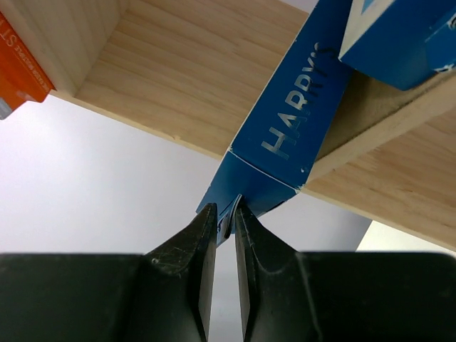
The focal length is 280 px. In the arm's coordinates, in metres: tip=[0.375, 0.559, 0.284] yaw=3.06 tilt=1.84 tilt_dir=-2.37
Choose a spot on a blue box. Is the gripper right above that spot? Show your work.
Blue box: pixel (268, 160)
Where the gripper would land: (228, 208)
Offset right in the image ≈ 0.032 m
Offset up in the image ≈ -0.014 m, after correcting for the viewing angle (in raw pixels, the point is above the landing spot)
Image right, in the arm's axes = (cos(yaw), sin(yaw)) = (cos(3.06), sin(3.06)) = (-0.997, 0.082)
Image up, in the arm's axes = (-sin(yaw), cos(yaw)) = (-0.082, -0.997)
Move = offset right · image right + offset up · image up = 0.032 · (-0.997, 0.082) + (-0.014) · (-0.082, -0.997) = (-0.031, 0.017) m
Target = tip + move = (0.375, 0.559) + (-0.031, 0.017) = (0.344, 0.576) m
Distance to move = √((-0.031)² + 0.017²) = 0.035 m
Lined up (within 0.02 m)? 0.035 ≥ 0.02, so no
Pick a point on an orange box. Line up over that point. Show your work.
Orange box: pixel (24, 82)
Where the gripper would land: (228, 208)
Offset right in the image ≈ 0.015 m, after correcting for the viewing angle (in raw pixels, the point is left of the landing spot)
Offset up in the image ≈ 0.065 m
Image right, in the arm's axes = (cos(yaw), sin(yaw)) = (cos(3.06), sin(3.06)) = (-0.997, 0.082)
Image up, in the arm's axes = (-sin(yaw), cos(yaw)) = (-0.082, -0.997)
Move = offset right · image right + offset up · image up = 0.015 · (-0.997, 0.082) + 0.065 · (-0.082, -0.997) = (-0.020, -0.064) m
Target = tip + move = (0.375, 0.559) + (-0.020, -0.064) = (0.355, 0.495) m
Distance to move = √((-0.020)² + (-0.064)²) = 0.067 m
Lined up already (within 0.02 m)? 0.067 ≥ 0.02, so no
